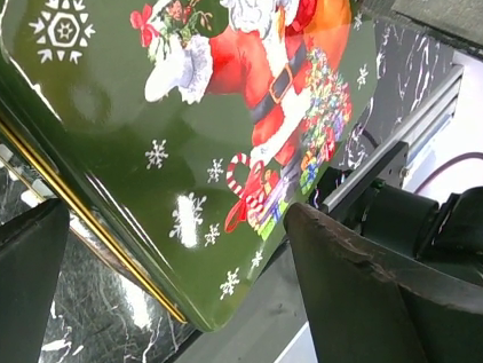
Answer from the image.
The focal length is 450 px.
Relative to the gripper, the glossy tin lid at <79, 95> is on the left.
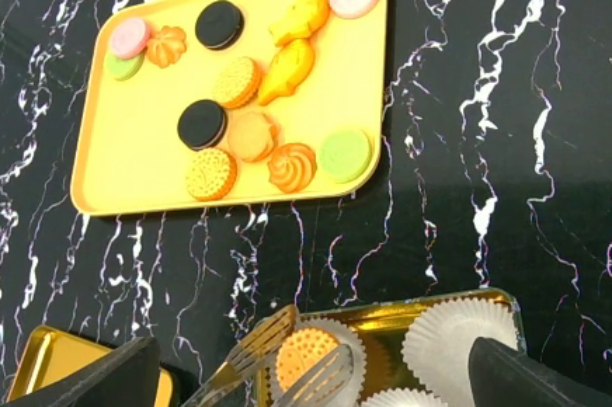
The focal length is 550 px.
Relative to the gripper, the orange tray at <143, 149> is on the left.
